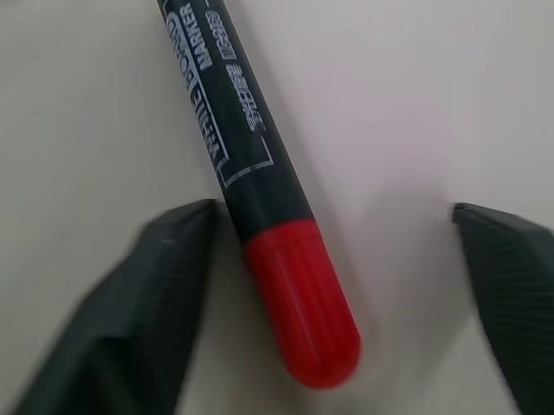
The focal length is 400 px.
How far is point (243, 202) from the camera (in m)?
0.09
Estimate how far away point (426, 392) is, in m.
0.09
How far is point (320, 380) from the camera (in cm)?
8.0
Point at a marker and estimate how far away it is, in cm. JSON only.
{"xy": [285, 252], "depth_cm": 8.6}
